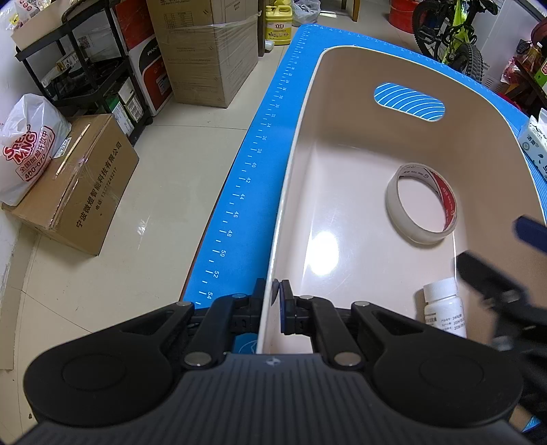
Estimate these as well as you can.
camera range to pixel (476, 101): 17.7cm
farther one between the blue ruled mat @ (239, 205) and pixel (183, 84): pixel (183, 84)
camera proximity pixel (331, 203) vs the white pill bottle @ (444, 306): the white pill bottle @ (444, 306)
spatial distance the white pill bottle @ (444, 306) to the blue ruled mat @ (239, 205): 20.8cm
